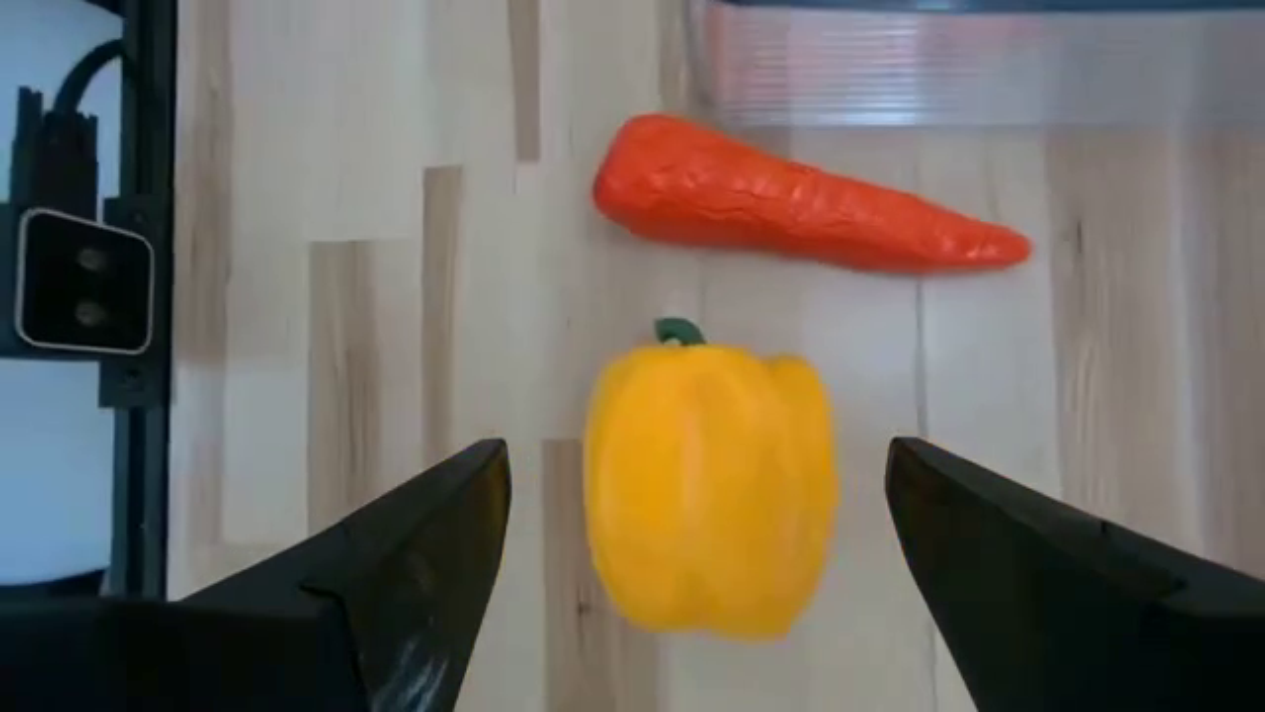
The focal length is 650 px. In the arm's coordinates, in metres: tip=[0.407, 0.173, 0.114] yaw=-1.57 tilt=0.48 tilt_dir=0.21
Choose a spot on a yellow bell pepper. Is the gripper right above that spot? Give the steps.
Yellow bell pepper: at (706, 485)
Where the gripper would land: (705, 456)
Offset right in the image ≈ 0.000 m
Offset up in the image ≈ -0.007 m
Image right, in the arm's axes = (cos(yaw), sin(yaw)) = (cos(-1.57), sin(-1.57)) = (0.001, -1.000)
Image up, in the arm's axes = (-sin(yaw), cos(yaw)) = (1.000, 0.001)
Move = offset right * image right + offset up * image up = 0.000 * (0.001, -1.000) + (-0.007) * (1.000, 0.001) = (-0.007, 0.000) m
Target = tip + move = (0.407, 0.173) + (-0.007, 0.000) = (0.400, 0.173) m
Distance to move = sqrt((-0.007)^2 + 0.000^2) = 0.007 m
Lined up (within 0.02 m)? 0.007 < 0.02, so yes
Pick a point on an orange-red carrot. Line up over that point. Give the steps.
Orange-red carrot: at (803, 194)
Where the gripper would land: (705, 456)
Offset right in the image ≈ 0.031 m
Offset up in the image ≈ 0.079 m
Image right, in the arm's axes = (cos(yaw), sin(yaw)) = (cos(-1.57), sin(-1.57)) = (0.001, -1.000)
Image up, in the arm's axes = (-sin(yaw), cos(yaw)) = (1.000, 0.001)
Move = offset right * image right + offset up * image up = 0.031 * (0.001, -1.000) + 0.079 * (1.000, 0.001) = (0.079, -0.031) m
Target = tip + move = (0.407, 0.173) + (0.079, -0.031) = (0.486, 0.142) m
Distance to move = sqrt(0.079^2 + (-0.031)^2) = 0.085 m
Lined up before the move (within 0.02 m)? 0.085 >= 0.02, so no
